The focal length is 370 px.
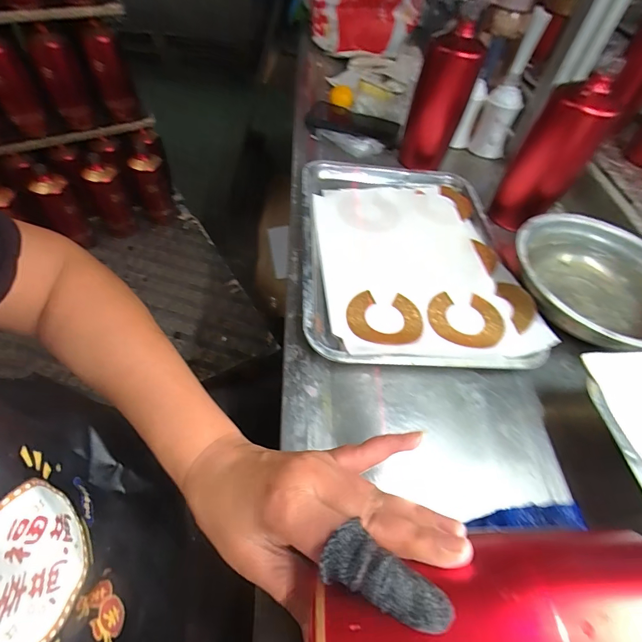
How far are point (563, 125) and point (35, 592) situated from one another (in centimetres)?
63.5

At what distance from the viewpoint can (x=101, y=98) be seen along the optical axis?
0.889 m

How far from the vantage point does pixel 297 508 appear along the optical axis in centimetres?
18.9

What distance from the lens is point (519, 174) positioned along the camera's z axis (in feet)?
1.602

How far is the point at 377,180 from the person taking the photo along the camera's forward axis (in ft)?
1.839

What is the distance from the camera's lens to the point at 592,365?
0.336m

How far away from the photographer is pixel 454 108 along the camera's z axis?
55.4 centimetres

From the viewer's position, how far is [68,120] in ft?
2.938

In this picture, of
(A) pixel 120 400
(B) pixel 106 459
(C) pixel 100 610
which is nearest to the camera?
(C) pixel 100 610

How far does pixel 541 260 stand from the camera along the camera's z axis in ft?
1.581

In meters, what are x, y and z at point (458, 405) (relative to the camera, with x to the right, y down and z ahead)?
(0.133, 0.081, 0.358)

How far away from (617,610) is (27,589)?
0.294 m

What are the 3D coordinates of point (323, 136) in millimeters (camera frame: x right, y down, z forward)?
(4, -325, 650)

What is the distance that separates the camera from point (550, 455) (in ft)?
1.119

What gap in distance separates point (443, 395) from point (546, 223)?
28.3cm

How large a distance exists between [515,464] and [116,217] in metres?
1.004

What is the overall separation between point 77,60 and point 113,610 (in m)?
1.063

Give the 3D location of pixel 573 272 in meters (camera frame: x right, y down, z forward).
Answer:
(0.321, -0.062, 0.470)

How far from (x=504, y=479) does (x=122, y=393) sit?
321mm

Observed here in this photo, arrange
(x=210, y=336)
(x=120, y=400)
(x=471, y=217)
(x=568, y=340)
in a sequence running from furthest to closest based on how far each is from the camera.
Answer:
1. (x=210, y=336)
2. (x=471, y=217)
3. (x=568, y=340)
4. (x=120, y=400)

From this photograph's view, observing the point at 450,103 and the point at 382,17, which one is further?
the point at 382,17

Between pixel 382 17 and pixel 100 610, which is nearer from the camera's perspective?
pixel 100 610

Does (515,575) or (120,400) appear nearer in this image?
(515,575)
